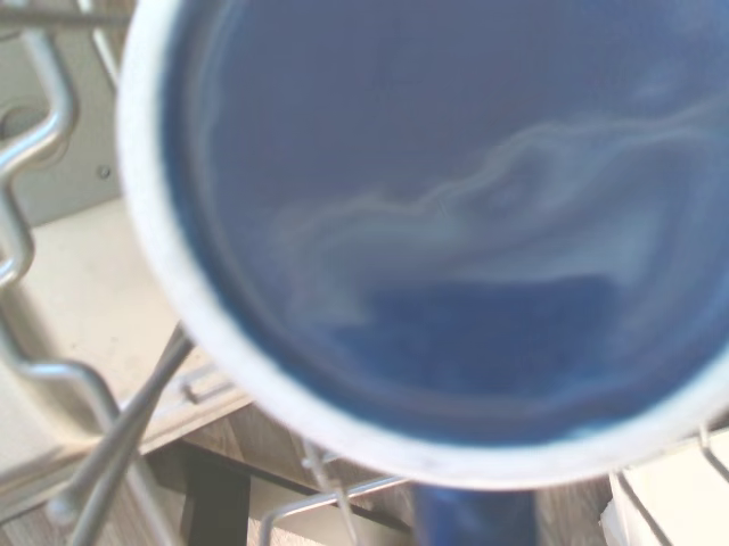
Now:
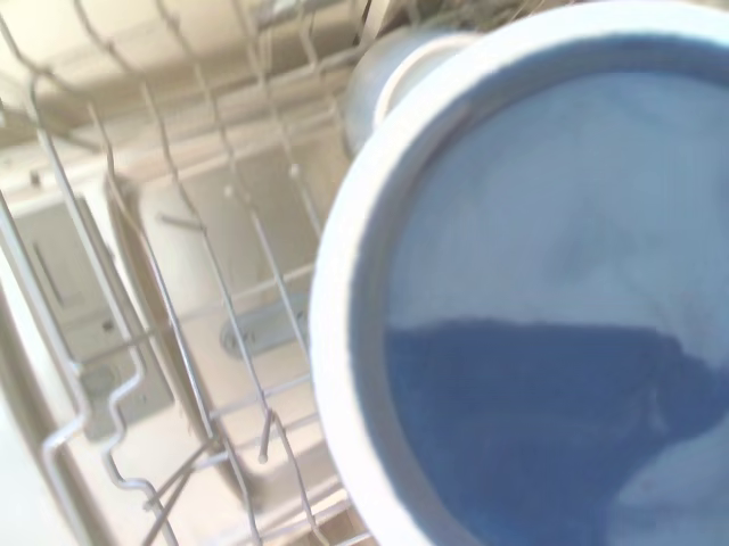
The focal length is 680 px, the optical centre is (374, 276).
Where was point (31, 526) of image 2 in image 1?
out of view
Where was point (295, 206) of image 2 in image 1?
out of view
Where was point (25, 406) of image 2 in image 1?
out of view
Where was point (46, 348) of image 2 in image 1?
out of view
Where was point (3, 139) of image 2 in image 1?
out of view
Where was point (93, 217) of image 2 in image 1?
out of view
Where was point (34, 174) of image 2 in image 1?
out of view
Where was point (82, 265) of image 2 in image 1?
out of view
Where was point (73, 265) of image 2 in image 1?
out of view
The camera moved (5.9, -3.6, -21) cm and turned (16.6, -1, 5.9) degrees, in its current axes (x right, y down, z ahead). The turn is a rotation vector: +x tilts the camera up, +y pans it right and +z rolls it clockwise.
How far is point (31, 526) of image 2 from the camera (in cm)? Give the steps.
Match in image 1: out of view, so can't triangulate
Depth ≈ 57.5 cm
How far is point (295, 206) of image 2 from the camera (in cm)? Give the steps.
Match in image 1: out of view, so can't triangulate
Depth ≈ 71.1 cm
